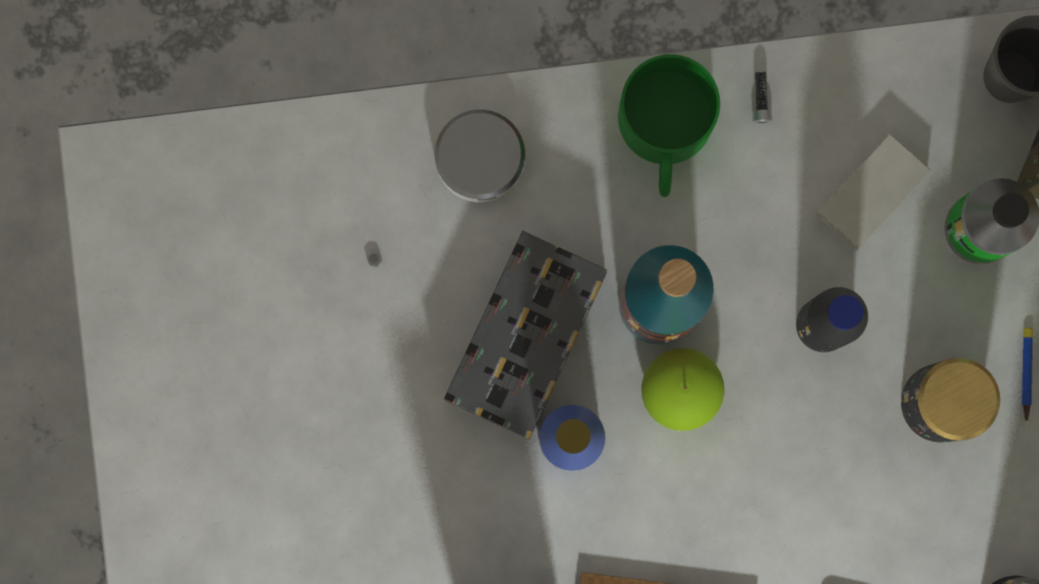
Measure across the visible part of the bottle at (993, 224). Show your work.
Physical size ≈ 6.6 cm
Edges: (975, 188), (1008, 254)
Size in pixels = √((1008 − 975)² + (254 − 188)²) = 74 px
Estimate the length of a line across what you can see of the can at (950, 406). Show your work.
Physical size ≈ 7.3 cm
Edges: (946, 360), (954, 440)
Size in pixels = √((954 − 946)² + (440 − 360)²) = 80 px
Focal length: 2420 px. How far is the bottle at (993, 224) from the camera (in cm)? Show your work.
Distance = focal length × physical size / size in pixels = 2420 × 6.6 / 74 = 215.8 cm
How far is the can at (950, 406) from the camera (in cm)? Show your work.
Distance = focal length × physical size / size in pixels = 2420 × 7.3 / 80 = 220.8 cm
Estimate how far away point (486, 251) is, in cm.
228.9
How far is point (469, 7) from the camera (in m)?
3.09
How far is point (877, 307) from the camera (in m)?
2.28
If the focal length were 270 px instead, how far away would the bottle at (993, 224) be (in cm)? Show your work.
Distance = focal length × physical size / size in pixels = 270 × 6.6 / 74 = 24.1 cm
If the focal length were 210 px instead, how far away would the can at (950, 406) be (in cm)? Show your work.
Distance = focal length × physical size / size in pixels = 210 × 7.3 / 80 = 19.2 cm
